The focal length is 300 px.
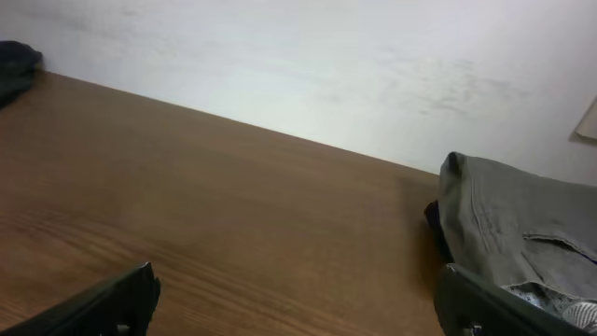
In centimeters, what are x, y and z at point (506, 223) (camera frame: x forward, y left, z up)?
(34.9, -24.6, -6.6)

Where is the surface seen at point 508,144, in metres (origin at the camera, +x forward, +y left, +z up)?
(0.546, -0.388, 0.041)

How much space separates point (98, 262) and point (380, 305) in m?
0.28

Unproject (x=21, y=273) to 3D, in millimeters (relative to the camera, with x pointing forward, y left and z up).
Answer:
(269, 246, -95)

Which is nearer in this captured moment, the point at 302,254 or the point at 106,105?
the point at 302,254

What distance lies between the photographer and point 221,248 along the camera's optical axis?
0.34 m

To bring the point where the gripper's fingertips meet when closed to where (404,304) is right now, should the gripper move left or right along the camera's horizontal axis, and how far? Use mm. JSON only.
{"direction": "right", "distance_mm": 113}

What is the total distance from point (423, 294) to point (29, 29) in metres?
0.96

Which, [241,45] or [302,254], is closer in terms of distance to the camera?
[302,254]

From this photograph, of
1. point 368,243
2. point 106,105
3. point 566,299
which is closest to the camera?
point 566,299

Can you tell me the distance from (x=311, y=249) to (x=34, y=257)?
277 millimetres

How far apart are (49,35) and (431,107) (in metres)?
0.85

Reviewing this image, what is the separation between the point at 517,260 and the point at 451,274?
28.4cm

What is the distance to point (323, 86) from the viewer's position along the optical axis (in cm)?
58.5

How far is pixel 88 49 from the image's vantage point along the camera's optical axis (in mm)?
682

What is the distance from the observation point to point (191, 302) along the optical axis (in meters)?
0.27

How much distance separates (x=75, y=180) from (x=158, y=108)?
0.29m

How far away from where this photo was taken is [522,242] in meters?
0.33

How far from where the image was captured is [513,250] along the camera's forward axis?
12.34 inches

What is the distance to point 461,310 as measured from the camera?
0.08 m

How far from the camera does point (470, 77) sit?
0.52m

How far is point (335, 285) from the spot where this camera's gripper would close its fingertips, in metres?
0.25

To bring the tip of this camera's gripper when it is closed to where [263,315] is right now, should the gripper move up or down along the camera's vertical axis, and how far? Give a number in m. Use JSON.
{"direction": "down", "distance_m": 0.100}

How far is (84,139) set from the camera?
488 mm

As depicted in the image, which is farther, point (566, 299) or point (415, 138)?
point (415, 138)

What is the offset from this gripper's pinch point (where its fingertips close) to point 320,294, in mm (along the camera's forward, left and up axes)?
(210, -25, -94)

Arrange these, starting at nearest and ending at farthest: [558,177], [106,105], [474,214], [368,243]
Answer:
[474,214] → [368,243] → [558,177] → [106,105]
